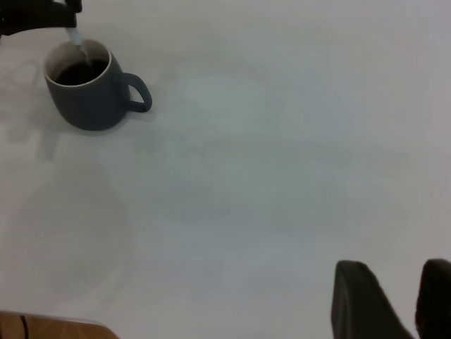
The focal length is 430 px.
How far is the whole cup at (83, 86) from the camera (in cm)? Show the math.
True size ~ 9.6 cm
Edges: (53, 100), (121, 69)
Apparent size = sqrt((121 - 53)**2 + (100 - 69)**2) = 75 px
Distance = focal length * true size / apparent size = 430 * 9.6 / 75 = 55.0 cm
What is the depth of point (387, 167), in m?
0.554
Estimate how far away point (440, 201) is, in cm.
53.0
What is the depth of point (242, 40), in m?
0.669
